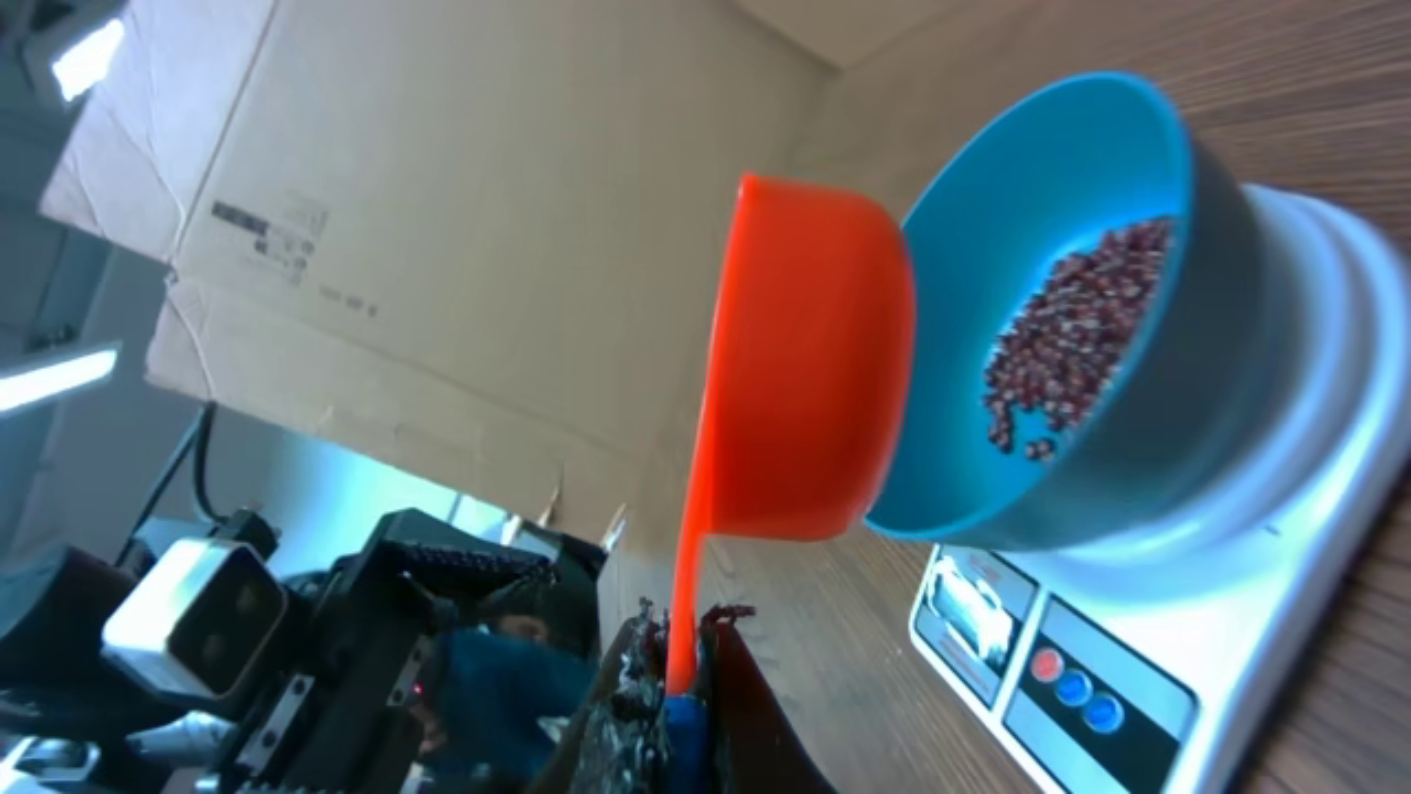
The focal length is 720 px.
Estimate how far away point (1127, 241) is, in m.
0.268
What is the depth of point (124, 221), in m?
0.899
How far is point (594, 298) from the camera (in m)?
1.011
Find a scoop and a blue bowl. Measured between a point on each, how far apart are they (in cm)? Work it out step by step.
Scoop: pixel (816, 301), depth ≈ 9.7 cm
Blue bowl: pixel (1085, 164), depth ≈ 26.8 cm
Gap in the image plane ≈ 14.9 cm
Depth gap = 26.8 − 9.7 = 17.1 cm
Distance = √(gap in the image plane² + depth gap²) = √(14.9² + 17.1²) = 22.7 cm
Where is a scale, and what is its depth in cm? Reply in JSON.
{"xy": [1114, 647], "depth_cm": 23.8}
